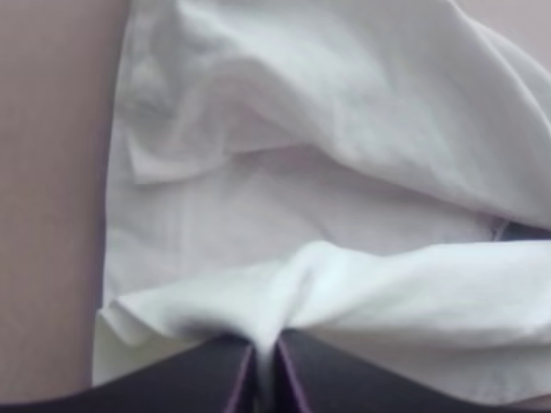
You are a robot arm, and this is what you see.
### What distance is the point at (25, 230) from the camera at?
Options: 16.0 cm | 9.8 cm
16.0 cm

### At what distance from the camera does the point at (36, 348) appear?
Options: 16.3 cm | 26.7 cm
16.3 cm

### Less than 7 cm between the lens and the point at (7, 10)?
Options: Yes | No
No

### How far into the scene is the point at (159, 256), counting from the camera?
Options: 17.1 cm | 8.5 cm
17.1 cm

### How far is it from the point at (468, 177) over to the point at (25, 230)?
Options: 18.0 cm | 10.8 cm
18.0 cm

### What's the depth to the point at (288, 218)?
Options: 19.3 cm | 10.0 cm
19.3 cm

